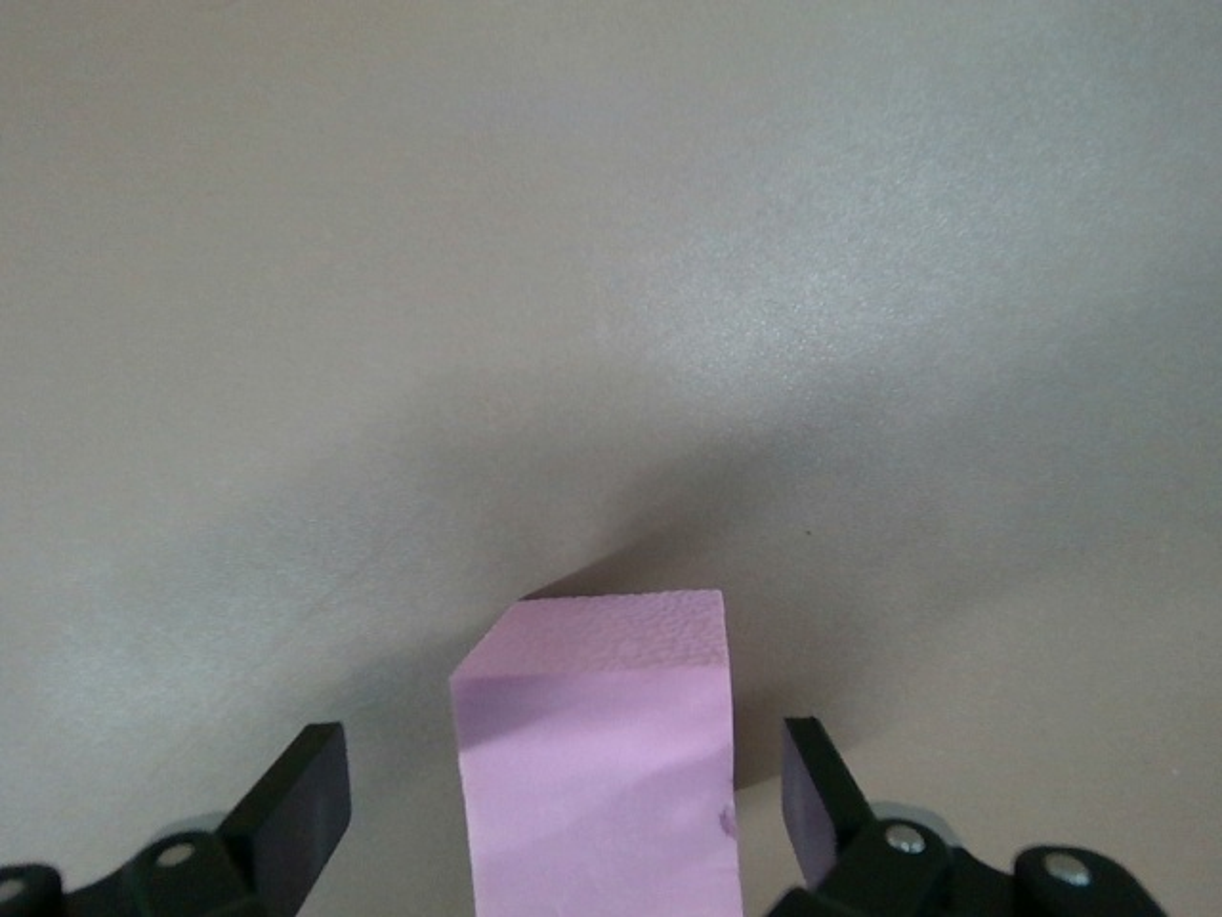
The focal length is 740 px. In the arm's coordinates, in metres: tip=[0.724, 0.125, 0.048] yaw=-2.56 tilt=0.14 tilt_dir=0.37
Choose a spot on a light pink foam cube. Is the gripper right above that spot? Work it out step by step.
Light pink foam cube: pixel (598, 767)
Spot straight below the gripper: (566, 730)
Offset right in the image: about 0.009 m
Offset up in the image: about -0.001 m
Image right, in the arm's axes = (cos(yaw), sin(yaw)) = (cos(-2.56), sin(-2.56)) = (-0.836, -0.549)
Image up, in the arm's axes = (-sin(yaw), cos(yaw)) = (0.549, -0.836)
Move = offset right * image right + offset up * image up = 0.009 * (-0.836, -0.549) + (-0.001) * (0.549, -0.836) = (-0.008, -0.004) m
Goal = tip + move = (0.724, 0.125) + (-0.008, -0.004) = (0.716, 0.121) m
Length of the move = sqrt((-0.008)^2 + (-0.004)^2) = 0.009 m
Lined up (within 0.02 m)? 0.009 < 0.02, so yes
